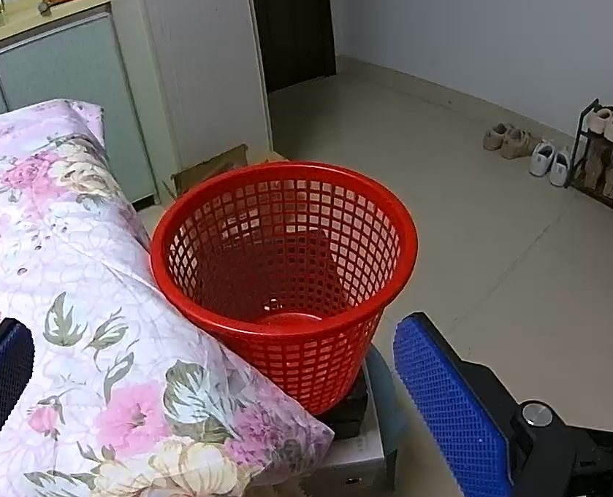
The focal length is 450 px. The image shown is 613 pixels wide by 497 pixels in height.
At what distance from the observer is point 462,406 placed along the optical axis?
0.278ft

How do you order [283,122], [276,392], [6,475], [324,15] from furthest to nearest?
[324,15], [283,122], [276,392], [6,475]

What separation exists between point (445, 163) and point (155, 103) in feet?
3.542

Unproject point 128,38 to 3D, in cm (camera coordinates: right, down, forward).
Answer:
(-47.5, -57.9, 106.9)

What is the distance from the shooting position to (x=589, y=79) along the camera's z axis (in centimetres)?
140.6

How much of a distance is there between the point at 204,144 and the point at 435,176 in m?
0.837

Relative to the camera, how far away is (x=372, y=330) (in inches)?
13.45

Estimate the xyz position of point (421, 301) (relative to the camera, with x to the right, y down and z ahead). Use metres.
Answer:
(0.303, 0.141, 1.144)

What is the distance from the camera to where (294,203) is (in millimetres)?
435

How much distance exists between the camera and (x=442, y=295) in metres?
1.155

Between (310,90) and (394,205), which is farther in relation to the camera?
(310,90)

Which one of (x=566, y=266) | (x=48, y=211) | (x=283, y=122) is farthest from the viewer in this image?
(x=283, y=122)

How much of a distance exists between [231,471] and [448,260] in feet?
3.782

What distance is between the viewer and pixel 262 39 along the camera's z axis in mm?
2115

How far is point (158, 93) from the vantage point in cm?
106.8

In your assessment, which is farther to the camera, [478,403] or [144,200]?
[144,200]

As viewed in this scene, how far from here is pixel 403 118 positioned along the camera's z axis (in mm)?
1968

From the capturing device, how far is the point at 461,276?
1.203m

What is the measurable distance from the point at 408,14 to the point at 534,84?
2.346 feet

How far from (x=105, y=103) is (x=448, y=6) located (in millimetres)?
1524

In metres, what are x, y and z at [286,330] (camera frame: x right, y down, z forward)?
(-0.011, 0.050, 0.271)

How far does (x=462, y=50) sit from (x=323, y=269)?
5.829 feet

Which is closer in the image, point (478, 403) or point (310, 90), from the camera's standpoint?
point (478, 403)
